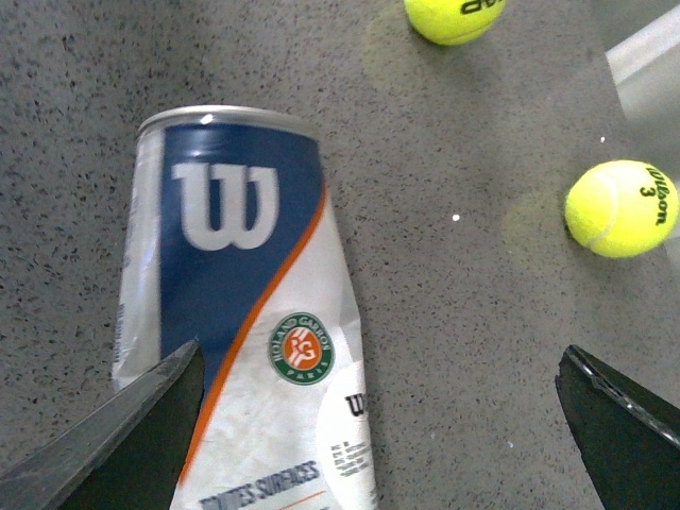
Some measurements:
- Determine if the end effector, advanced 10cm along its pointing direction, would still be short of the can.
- no
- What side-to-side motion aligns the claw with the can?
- 4.5cm left
